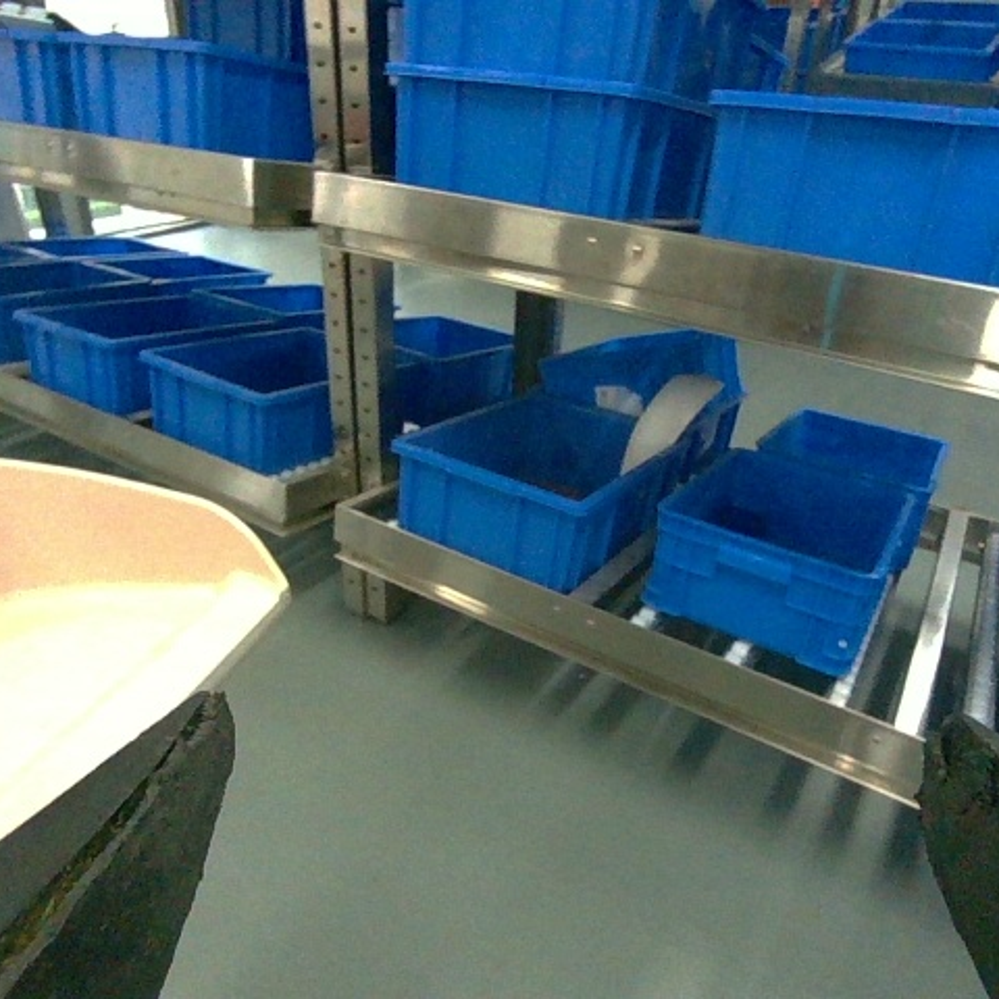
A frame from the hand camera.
- Robot, is the beige tray @ column 21, row 612 under 14 cm from your finger tips?
- no
